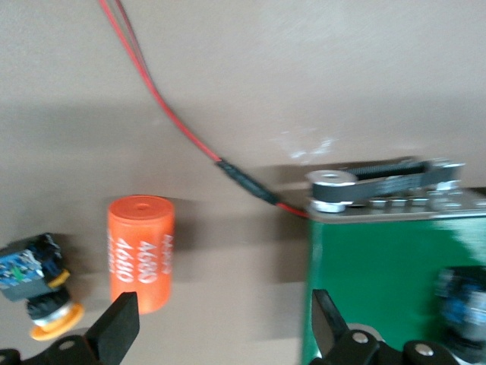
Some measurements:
[INFO] claw alignment to the orange cylinder at x=140, y=220 (centimetres): left by 6.2 / up by 3.5
